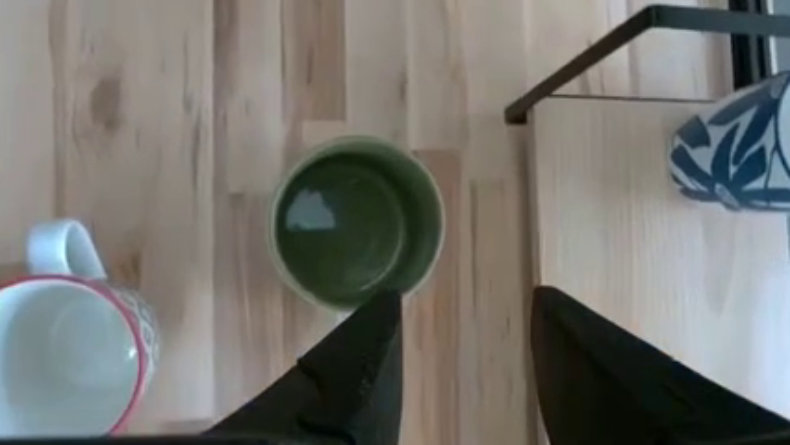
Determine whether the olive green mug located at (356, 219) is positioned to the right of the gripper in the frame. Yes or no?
no
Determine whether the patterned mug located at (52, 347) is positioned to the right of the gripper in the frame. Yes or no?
no
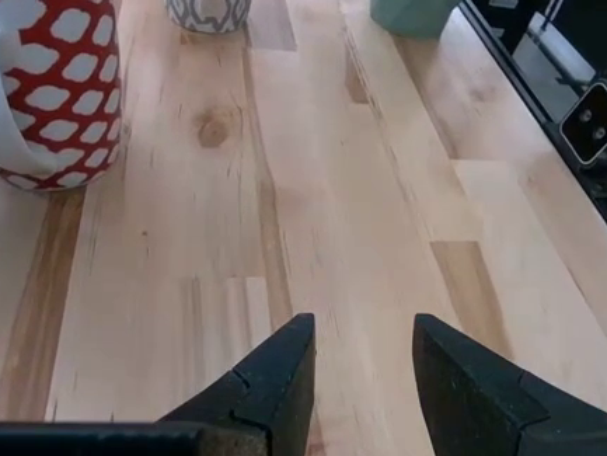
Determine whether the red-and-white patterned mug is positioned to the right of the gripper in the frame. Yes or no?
no
